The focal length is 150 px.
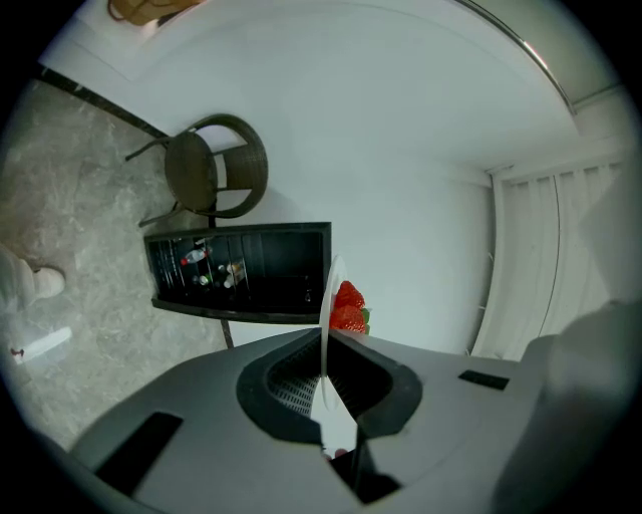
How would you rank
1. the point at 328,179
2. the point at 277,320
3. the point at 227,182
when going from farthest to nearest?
the point at 328,179 > the point at 227,182 > the point at 277,320

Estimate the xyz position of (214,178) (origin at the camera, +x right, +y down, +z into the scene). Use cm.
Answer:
(-66.3, -47.9, 75.5)

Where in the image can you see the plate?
(327,301)

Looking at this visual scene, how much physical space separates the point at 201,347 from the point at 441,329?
2.255 metres

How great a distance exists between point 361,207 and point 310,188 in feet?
1.308

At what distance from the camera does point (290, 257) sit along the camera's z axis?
874 millimetres

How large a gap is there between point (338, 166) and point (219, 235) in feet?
2.992

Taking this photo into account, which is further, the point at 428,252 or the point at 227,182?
the point at 428,252

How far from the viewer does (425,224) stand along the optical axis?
108.6 centimetres

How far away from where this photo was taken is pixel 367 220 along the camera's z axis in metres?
1.089

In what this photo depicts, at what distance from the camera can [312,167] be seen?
39.60 inches

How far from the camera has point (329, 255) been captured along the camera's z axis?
572mm

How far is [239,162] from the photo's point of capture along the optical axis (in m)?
0.777

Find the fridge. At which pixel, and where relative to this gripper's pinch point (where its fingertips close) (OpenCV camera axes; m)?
[241, 265], offset (-0.499, 0.005, 0.747)

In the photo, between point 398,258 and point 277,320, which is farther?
point 398,258

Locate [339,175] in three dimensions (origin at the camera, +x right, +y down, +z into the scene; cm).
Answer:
(12.6, -58.8, 102.2)

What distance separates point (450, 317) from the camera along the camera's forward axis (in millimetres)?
1206

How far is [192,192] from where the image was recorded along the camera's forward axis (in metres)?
0.581

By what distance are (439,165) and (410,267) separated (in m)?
0.932
